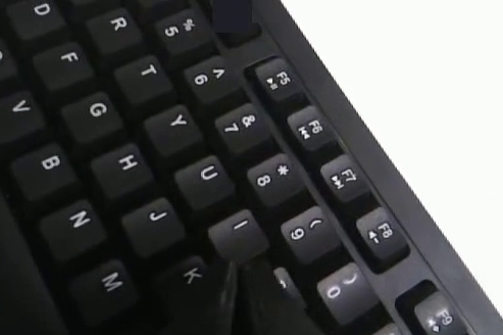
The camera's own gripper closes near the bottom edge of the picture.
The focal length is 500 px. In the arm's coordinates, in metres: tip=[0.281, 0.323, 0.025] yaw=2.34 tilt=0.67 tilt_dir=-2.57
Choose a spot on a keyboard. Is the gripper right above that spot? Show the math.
Keyboard: pixel (105, 141)
Going straight down, the gripper lands at: (225, 324)
Gap right in the image: about -0.035 m
Gap up in the image: about 0.051 m
Image right, in the arm's axes = (cos(yaw), sin(yaw)) = (cos(2.34), sin(2.34)) = (-0.696, 0.718)
Image up, in the arm's axes = (-sin(yaw), cos(yaw)) = (-0.718, -0.696)
Move = gap right * image right + gap up * image up = -0.035 * (-0.696, 0.718) + 0.051 * (-0.718, -0.696) = (-0.012, -0.061) m
Goal = tip + move = (0.281, 0.323) + (-0.012, -0.061) = (0.269, 0.262) m
Length of the move = sqrt((-0.012)^2 + (-0.061)^2) = 0.062 m
Lined up (within 0.02 m)? 0.062 >= 0.02, so no
